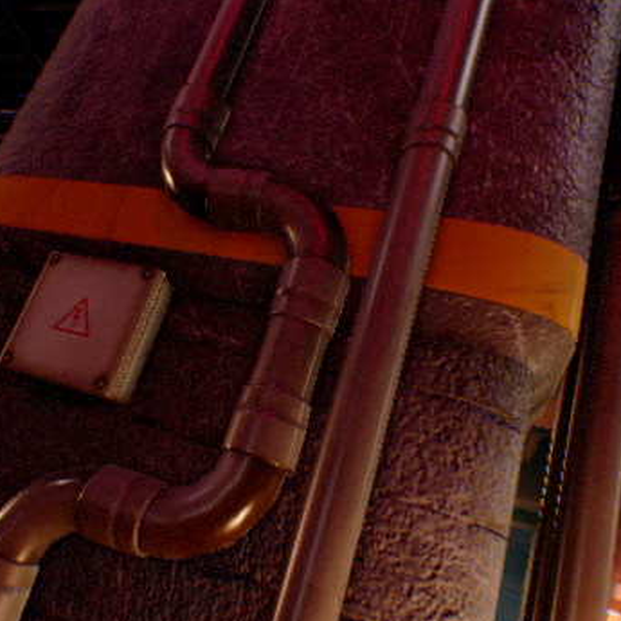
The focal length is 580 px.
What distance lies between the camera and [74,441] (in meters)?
2.32

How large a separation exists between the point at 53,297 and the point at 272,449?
1.30 meters

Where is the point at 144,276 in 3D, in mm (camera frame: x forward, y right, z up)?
(2396, -714, 142)

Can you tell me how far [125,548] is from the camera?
1818 millimetres

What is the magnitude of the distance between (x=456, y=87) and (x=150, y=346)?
1.60 metres

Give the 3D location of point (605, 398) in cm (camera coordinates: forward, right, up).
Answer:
(242, 115, -36)

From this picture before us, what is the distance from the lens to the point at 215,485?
180cm

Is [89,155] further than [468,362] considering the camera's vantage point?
Yes

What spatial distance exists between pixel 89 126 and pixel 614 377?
2811 millimetres

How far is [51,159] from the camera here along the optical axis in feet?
9.95

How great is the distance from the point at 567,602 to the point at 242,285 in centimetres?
170

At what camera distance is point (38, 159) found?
120 inches

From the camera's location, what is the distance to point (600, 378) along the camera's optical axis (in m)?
2.46

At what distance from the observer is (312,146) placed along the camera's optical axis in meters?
2.67

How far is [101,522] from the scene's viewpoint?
5.92 feet

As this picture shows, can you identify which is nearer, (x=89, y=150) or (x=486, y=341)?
(x=486, y=341)

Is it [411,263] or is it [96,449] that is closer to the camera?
[411,263]

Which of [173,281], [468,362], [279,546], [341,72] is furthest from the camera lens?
[341,72]

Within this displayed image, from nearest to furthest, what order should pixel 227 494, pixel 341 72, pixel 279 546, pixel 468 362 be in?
pixel 227 494, pixel 279 546, pixel 468 362, pixel 341 72

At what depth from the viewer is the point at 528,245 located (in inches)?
90.6

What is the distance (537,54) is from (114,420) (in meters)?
2.40

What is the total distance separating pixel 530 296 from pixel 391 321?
626 mm

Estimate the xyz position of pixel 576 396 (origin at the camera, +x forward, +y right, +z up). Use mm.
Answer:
(2500, 1077, -362)
